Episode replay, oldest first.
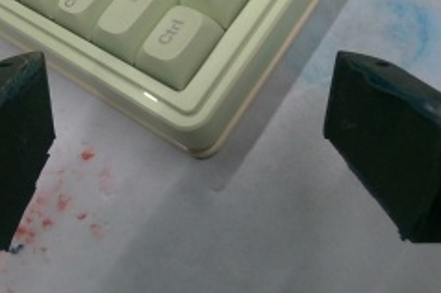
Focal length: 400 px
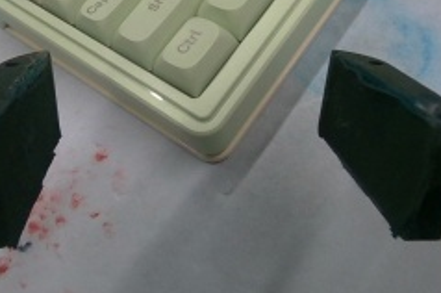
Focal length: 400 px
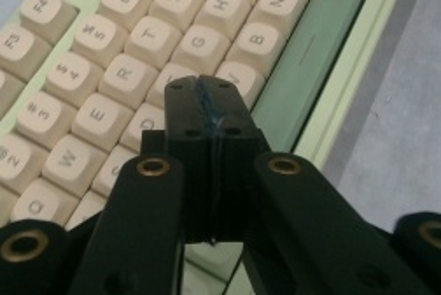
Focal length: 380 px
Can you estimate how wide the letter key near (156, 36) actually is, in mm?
17mm
